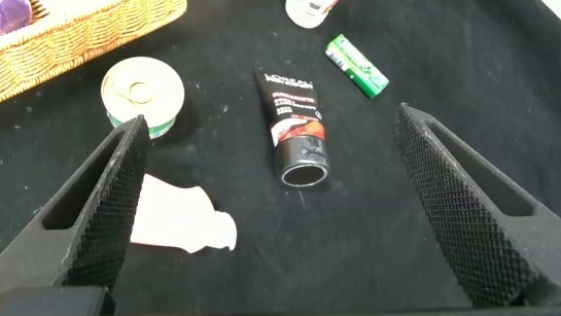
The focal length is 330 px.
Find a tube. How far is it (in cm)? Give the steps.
Location: (288, 94)
Opposite edges: (270, 130), (321, 118)
Size in the image = sqrt((321 - 270)^2 + (130 - 118)^2) = 52 px
Physical size ≈ 5.0 cm
Distance = focal length * physical size / size in the image = 330 * 5.0 / 52 = 31.7 cm
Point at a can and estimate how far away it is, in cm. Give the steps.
Location: (142, 89)
Opposite edges: (103, 82), (180, 108)
Size in the image = sqrt((180 - 103)^2 + (108 - 82)^2) = 81 px
Physical size ≈ 6.4 cm
Distance = focal length * physical size / size in the image = 330 * 6.4 / 81 = 26.1 cm
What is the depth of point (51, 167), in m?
0.264
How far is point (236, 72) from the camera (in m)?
0.352
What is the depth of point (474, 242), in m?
0.085
